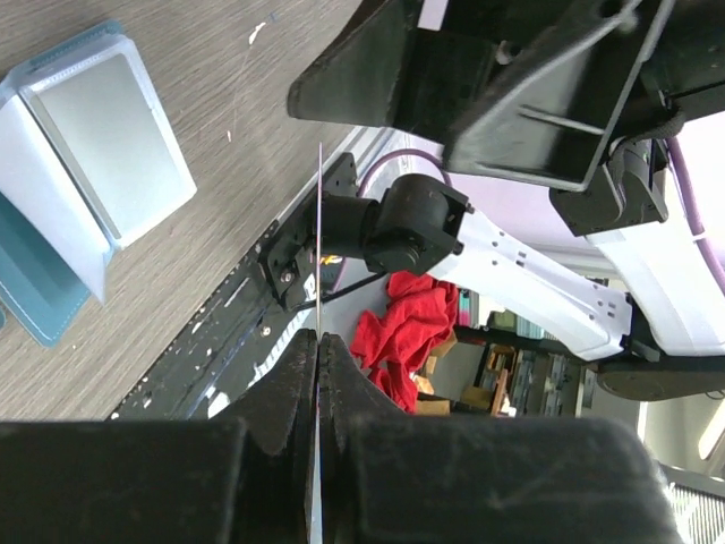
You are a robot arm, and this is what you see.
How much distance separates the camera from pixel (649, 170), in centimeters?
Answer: 32.0 centimeters
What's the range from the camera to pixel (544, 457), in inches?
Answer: 1.3 inches
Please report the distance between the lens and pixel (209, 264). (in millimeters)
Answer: 375 millimeters
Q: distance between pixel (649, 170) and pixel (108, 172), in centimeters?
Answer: 32.2 centimeters
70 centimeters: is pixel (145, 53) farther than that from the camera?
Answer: No
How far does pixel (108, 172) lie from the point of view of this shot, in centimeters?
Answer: 24.9 centimeters
